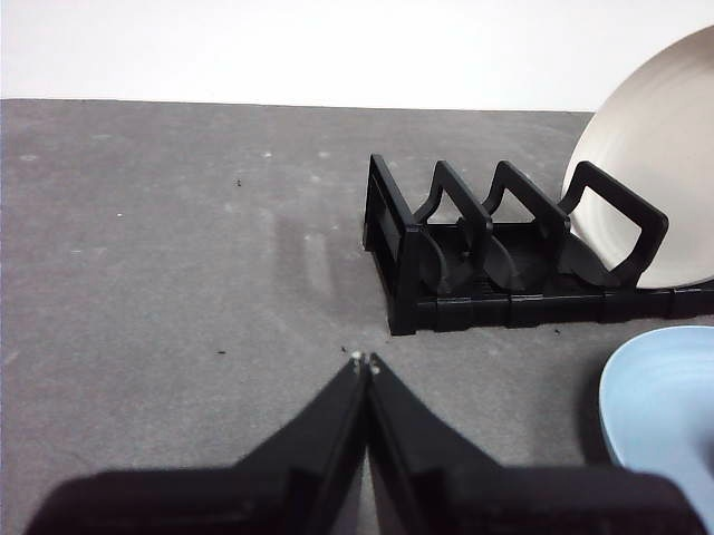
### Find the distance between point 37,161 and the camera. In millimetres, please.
505mm from the camera.

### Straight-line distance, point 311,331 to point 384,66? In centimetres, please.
54.5cm or so.

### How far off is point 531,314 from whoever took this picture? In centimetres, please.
Looks like 34.2cm.

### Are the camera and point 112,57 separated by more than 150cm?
nope

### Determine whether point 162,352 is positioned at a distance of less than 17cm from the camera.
nope

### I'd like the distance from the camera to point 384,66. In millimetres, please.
Point 384,66 sits about 745mm away.

